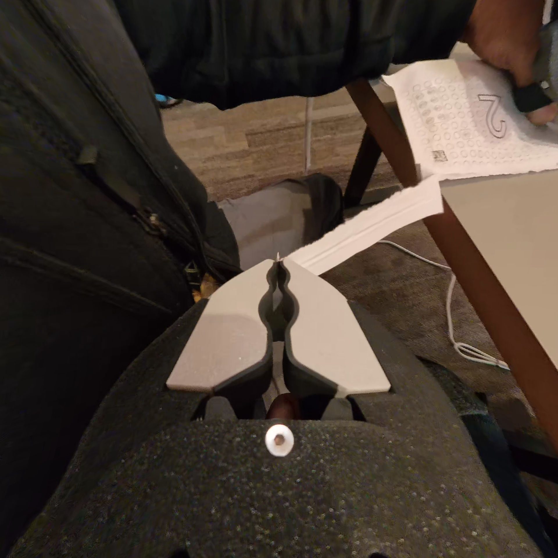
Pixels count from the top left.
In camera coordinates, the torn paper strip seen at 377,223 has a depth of 157 millimeters.
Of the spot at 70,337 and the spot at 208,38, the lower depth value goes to the spot at 70,337.
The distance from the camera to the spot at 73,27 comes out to 93 millimeters.
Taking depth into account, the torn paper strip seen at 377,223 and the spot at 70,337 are 167 millimeters apart.
